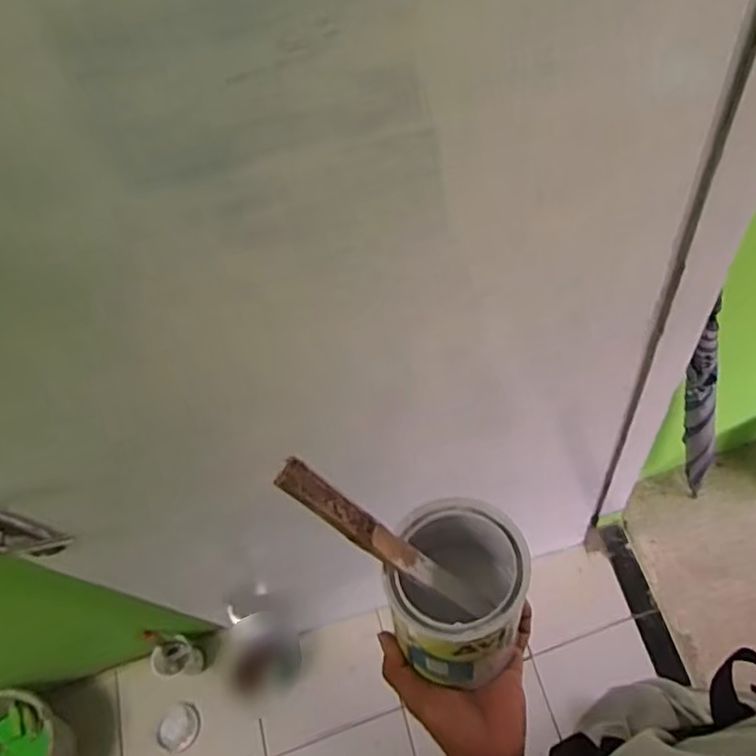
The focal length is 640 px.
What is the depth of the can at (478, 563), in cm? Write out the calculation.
Edges: (455, 497), (455, 688)
Real span ≈ 14.6 cm
Span in the image = 688 − 497 = 191 px
Distance from the camera = focal length × real span ÷ span in the image = 640 × 14.6 ÷ 191 = 48.9 cm
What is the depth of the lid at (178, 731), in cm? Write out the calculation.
Edges: (179, 702), (179, 753)
Real span ≈ 12.1 cm
Span in the image = 753 − 702 = 51 px
Distance from the camera = focal length × real span ÷ span in the image = 640 × 12.1 ÷ 51 = 151.8 cm
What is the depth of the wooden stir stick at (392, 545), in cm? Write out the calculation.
Edges: (282, 467), (480, 616)
Real span ≈ 17.7 cm
Span in the image = √((480 − 282)² + (616 − 467)²) = 248 px
Distance from the camera = focal length × real span ÷ span in the image = 640 × 17.7 ÷ 248 = 45.7 cm
